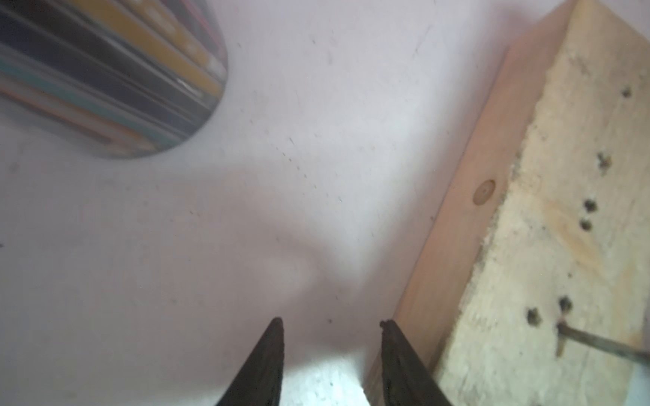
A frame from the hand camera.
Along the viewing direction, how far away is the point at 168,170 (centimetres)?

Roughly 11.3 centimetres

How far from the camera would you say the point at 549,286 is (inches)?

Roughly 4.0 inches

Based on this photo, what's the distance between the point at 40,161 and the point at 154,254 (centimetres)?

Roughly 5.8 centimetres

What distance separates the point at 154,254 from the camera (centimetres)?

Roughly 11.0 centimetres

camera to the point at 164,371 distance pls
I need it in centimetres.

Roughly 10.8 centimetres

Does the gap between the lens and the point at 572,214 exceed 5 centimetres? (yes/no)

Yes

